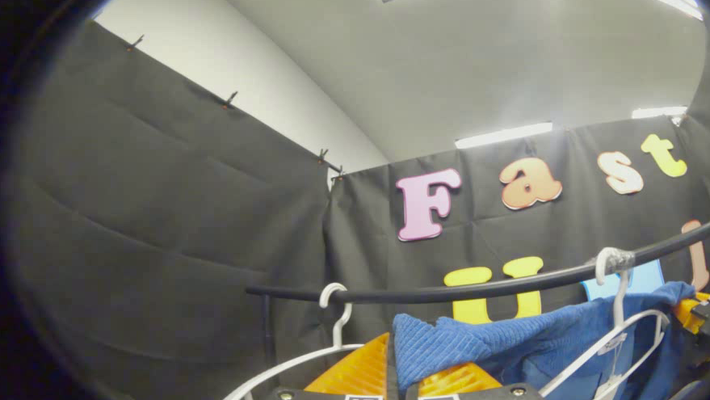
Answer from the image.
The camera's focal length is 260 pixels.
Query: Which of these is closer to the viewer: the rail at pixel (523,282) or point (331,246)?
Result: rail at pixel (523,282)
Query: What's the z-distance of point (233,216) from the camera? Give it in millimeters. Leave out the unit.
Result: 874
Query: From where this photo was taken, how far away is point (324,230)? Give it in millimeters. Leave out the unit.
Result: 1221
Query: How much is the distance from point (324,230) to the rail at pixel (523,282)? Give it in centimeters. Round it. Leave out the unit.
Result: 108
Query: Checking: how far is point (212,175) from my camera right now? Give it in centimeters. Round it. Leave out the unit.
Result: 86
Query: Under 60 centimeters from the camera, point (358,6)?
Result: No.
